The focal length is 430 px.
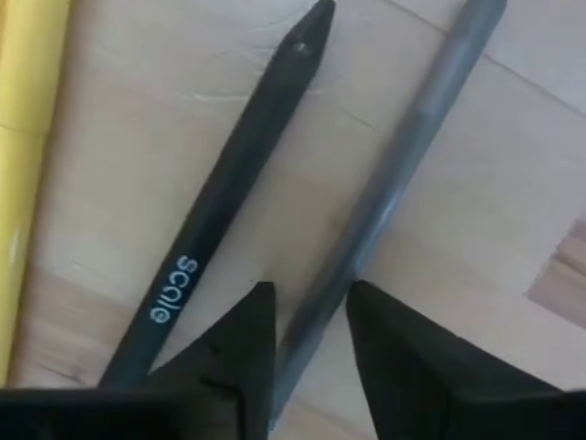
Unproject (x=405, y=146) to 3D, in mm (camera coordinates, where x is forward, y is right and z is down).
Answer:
(92, 24, -15)

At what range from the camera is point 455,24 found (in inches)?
3.46

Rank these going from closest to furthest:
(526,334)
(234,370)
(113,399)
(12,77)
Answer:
(113,399) < (234,370) < (12,77) < (526,334)

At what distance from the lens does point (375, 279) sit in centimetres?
9.8

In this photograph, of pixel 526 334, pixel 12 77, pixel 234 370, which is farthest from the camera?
pixel 526 334

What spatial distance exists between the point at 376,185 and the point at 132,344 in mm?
66

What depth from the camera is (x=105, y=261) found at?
0.095 meters

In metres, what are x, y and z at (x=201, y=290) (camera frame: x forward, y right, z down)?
(0.099, -0.021, 0.016)

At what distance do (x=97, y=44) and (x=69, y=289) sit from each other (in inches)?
2.11

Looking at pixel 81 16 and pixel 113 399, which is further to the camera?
pixel 81 16

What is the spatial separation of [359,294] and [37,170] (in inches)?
2.97

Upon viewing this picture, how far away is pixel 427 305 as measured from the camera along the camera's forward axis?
10.1 cm

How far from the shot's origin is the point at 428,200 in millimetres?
95

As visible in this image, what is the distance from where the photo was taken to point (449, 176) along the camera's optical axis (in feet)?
0.309

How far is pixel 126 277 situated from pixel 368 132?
6.2 cm

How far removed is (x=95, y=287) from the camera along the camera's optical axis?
0.317ft

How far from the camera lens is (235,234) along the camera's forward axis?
9.5 cm

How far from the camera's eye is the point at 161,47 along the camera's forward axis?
8.6 centimetres

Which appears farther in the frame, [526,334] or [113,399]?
[526,334]

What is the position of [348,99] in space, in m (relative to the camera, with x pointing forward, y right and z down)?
(0.090, 0.011, -0.025)

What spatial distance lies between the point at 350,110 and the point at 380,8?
0.066 feet

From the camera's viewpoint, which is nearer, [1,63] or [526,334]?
[1,63]
